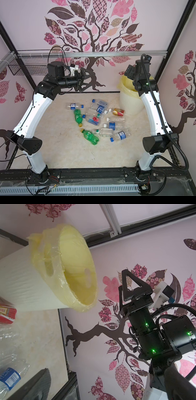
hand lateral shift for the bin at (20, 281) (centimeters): left 26.5
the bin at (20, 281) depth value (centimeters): 38.3
